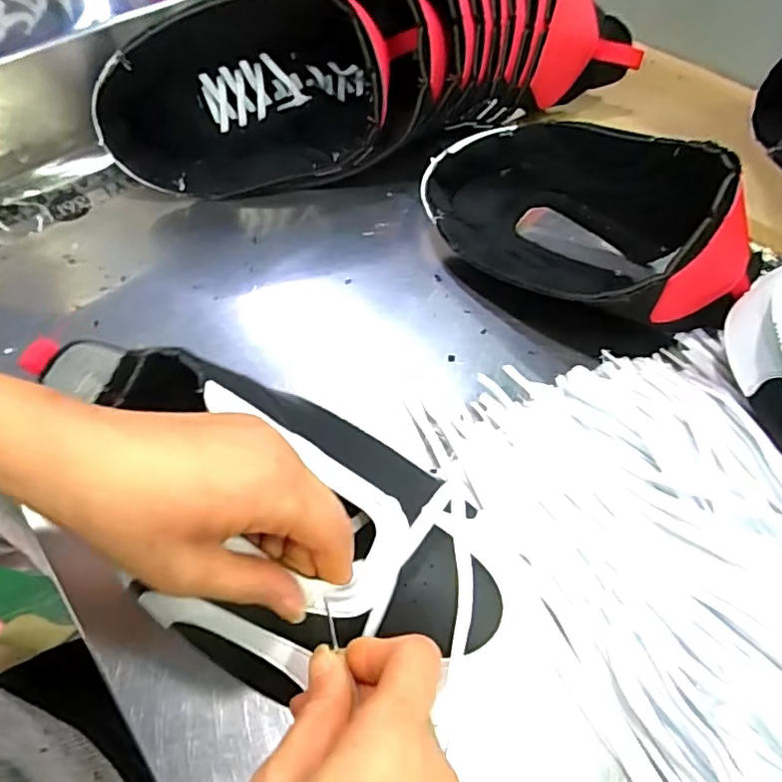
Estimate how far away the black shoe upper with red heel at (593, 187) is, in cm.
42.8
